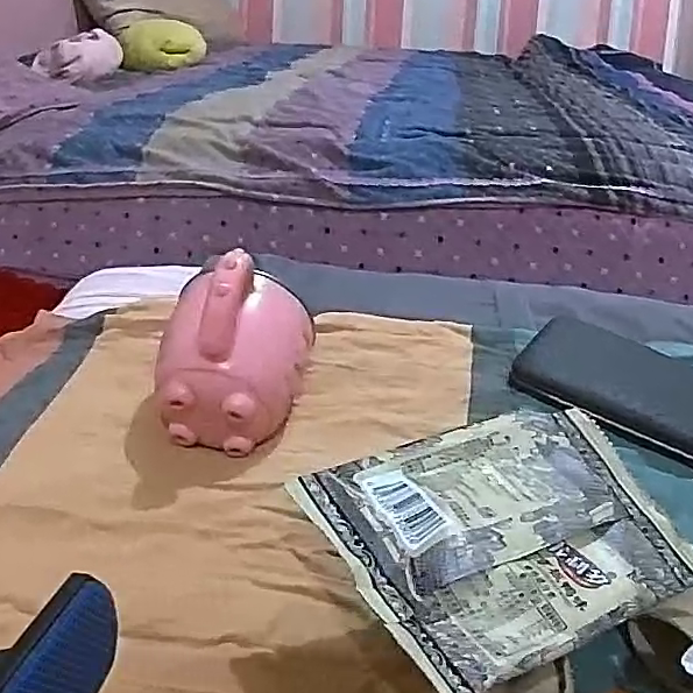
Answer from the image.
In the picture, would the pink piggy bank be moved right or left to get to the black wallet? right
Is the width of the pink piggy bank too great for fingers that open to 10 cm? no
